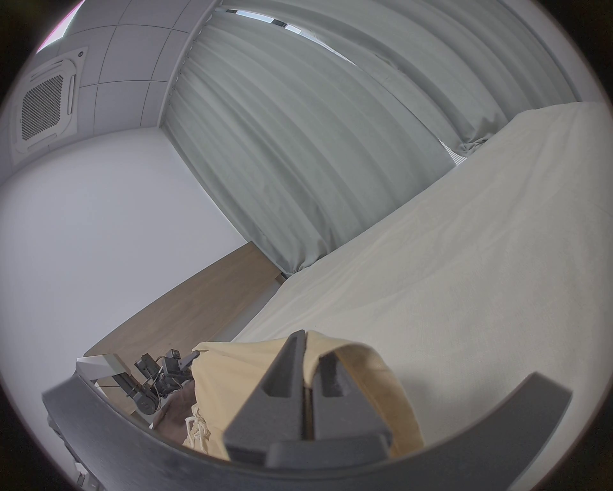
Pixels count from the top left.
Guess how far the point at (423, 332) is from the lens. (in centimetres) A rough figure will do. 17 centimetres, roughly.
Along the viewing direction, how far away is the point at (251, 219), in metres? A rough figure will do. The depth is 1.36 metres.
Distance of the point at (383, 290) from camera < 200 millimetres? No
